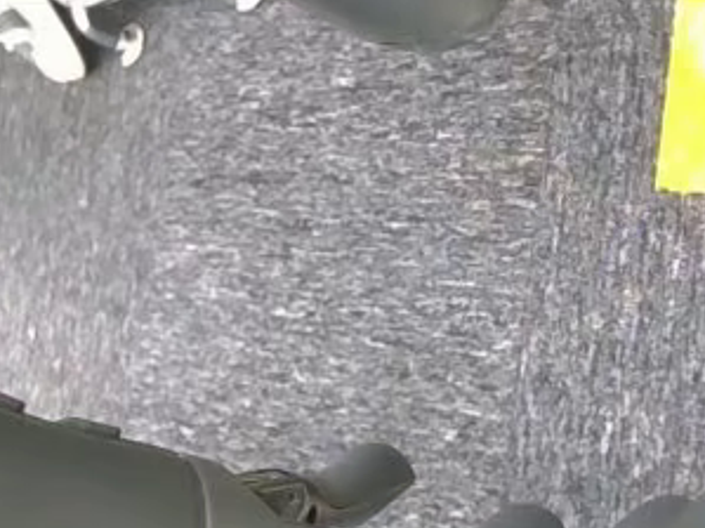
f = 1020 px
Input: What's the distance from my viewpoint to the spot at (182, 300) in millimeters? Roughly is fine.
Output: 1104 millimetres
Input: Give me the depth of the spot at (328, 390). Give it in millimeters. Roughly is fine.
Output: 946 millimetres
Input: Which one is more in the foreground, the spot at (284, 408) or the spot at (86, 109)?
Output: the spot at (284, 408)
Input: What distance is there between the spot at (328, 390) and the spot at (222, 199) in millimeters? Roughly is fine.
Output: 250 millimetres
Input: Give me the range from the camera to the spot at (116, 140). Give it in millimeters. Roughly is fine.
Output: 1213 millimetres
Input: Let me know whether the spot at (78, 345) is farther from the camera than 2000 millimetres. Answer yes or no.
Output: no
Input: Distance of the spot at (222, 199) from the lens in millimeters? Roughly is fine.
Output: 1078 millimetres
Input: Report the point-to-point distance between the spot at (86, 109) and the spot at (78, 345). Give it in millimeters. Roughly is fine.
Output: 279 millimetres
